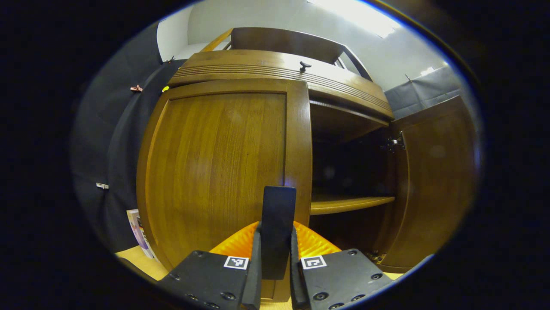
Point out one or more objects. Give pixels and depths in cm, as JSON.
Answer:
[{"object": "small dark knob", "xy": [304, 65], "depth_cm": 22.1}, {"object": "shoe cabinet", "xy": [275, 71], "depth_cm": 22.1}]

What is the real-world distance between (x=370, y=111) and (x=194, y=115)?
358mm

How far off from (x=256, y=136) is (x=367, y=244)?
45.5 centimetres

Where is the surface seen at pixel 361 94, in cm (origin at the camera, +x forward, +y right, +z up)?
(25.0, 21.1, 16.9)

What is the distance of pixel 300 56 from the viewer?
10.01 inches

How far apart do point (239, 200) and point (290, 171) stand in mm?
75

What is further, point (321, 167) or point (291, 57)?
point (321, 167)

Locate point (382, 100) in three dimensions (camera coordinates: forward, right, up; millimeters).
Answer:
(265, 306, 177)

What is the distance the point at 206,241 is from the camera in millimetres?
141

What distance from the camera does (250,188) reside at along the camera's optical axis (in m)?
0.162

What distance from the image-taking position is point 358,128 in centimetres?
33.0

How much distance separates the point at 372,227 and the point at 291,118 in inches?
15.91

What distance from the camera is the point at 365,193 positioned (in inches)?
13.72

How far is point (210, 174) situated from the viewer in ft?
0.532

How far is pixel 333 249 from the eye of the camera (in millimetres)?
71

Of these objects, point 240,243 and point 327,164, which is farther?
point 327,164

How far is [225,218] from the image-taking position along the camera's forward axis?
15.1 cm
